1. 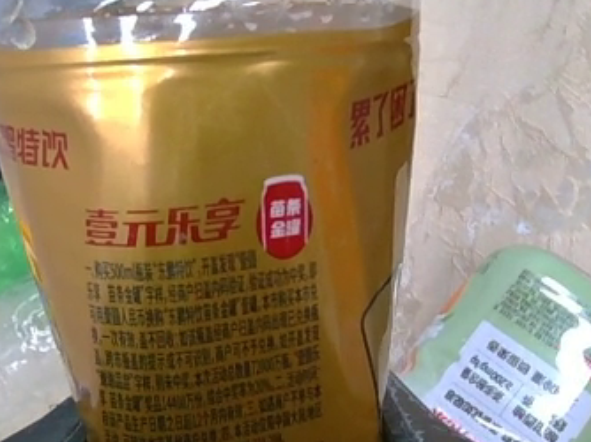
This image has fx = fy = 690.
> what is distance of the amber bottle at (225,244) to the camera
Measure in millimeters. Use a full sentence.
The distance between the camera and the amber bottle at (225,244) comes out to 79 millimeters.
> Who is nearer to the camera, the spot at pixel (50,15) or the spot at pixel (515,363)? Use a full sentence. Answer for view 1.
Comparing the spot at pixel (50,15) with the spot at pixel (515,363), the nearer to the camera is the spot at pixel (50,15).
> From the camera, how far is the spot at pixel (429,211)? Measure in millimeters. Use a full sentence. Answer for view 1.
The camera is separated from the spot at pixel (429,211) by 388 millimeters.
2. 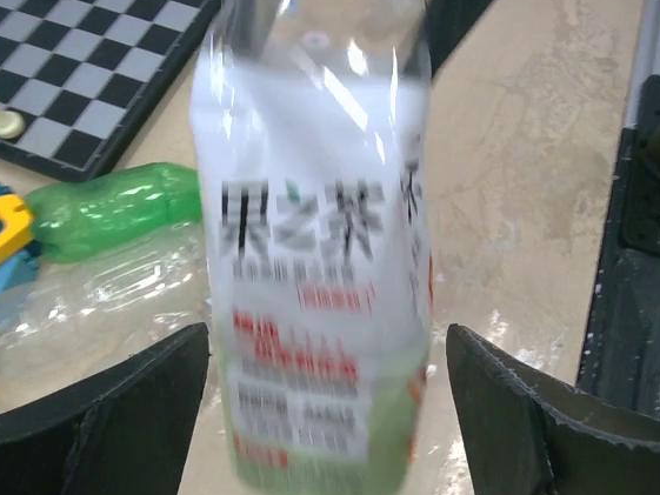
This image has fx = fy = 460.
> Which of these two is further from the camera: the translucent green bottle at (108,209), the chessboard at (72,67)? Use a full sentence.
Comparing how far the translucent green bottle at (108,209) and the chessboard at (72,67) are from the camera, the farther is the chessboard.
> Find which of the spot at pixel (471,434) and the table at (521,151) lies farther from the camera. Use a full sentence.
Comparing how far the spot at pixel (471,434) and the table at (521,151) are from the camera, the farther is the table at (521,151).
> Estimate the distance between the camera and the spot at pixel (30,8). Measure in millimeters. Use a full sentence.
The depth of the spot at pixel (30,8) is 493 millimeters.
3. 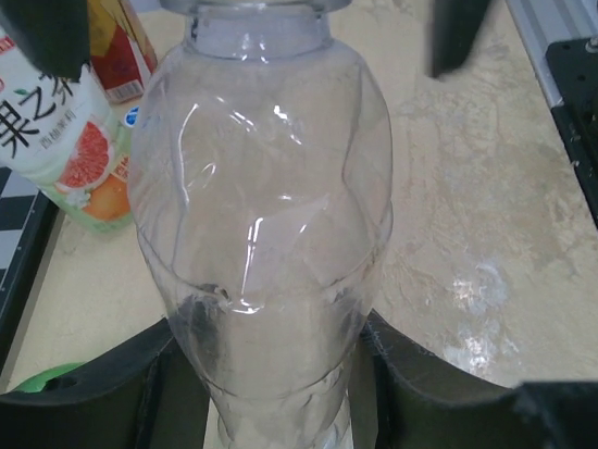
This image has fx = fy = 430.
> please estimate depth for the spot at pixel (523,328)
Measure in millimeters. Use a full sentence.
The range from the camera to the spot at pixel (523,328) is 268 millimeters.
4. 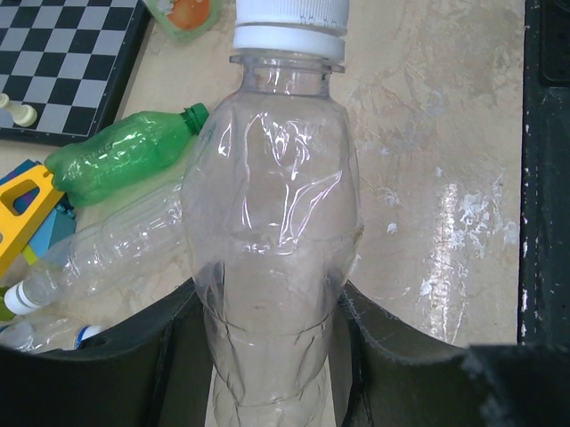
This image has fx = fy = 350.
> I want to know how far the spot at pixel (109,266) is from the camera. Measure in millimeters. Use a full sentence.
The spot at pixel (109,266) lies at roughly 316 millimeters from the camera.
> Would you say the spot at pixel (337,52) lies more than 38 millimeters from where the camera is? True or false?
true
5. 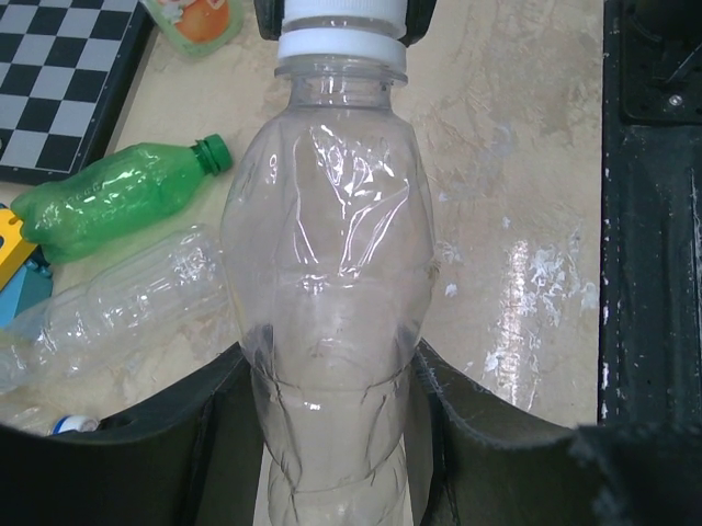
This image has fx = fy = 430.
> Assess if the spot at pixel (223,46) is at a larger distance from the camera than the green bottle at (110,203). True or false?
true
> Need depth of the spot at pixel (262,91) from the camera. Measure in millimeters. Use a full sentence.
The spot at pixel (262,91) lies at roughly 395 millimeters from the camera.
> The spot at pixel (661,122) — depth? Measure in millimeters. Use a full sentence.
In this image, the depth of the spot at pixel (661,122) is roughly 334 millimeters.
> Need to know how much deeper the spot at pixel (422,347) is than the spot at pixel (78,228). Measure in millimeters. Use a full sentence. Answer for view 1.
Relative to the spot at pixel (78,228), the spot at pixel (422,347) is further back by 197 millimeters.
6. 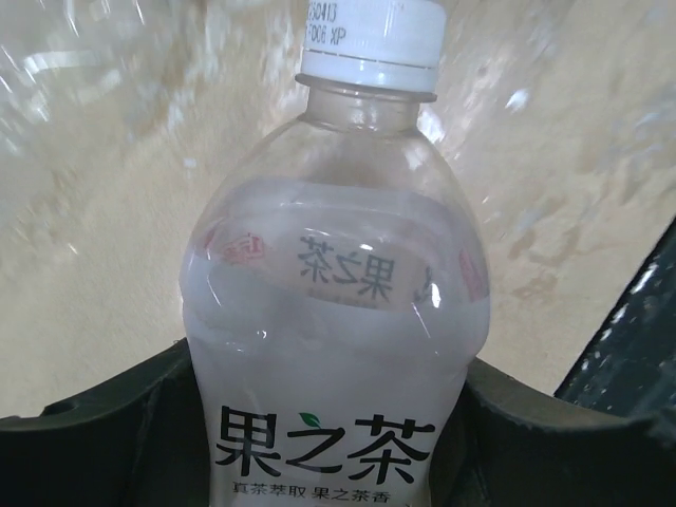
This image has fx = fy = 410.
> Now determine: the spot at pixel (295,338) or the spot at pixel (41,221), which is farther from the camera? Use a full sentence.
When the spot at pixel (295,338) and the spot at pixel (41,221) are compared by camera distance, the farther is the spot at pixel (41,221).
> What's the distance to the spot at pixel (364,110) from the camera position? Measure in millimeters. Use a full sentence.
The spot at pixel (364,110) appears at a camera distance of 87 millimeters.
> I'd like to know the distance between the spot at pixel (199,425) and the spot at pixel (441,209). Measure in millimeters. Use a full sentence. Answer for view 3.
The actual distance between the spot at pixel (199,425) and the spot at pixel (441,209) is close to 257 millimeters.
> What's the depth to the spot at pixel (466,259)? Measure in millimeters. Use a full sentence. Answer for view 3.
Along the camera's viewing axis, the spot at pixel (466,259) is 298 millimeters out.
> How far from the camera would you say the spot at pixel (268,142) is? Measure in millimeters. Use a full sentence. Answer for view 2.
The depth of the spot at pixel (268,142) is 116 millimeters.
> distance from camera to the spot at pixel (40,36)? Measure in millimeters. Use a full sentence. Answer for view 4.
Along the camera's viewing axis, the spot at pixel (40,36) is 436 millimeters out.
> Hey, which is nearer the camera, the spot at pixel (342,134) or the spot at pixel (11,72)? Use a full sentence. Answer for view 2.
Of the spot at pixel (342,134) and the spot at pixel (11,72), the lower depth value goes to the spot at pixel (342,134).
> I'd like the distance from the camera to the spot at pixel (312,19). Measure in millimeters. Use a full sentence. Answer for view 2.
From the lens, the spot at pixel (312,19) is about 112 millimeters away.
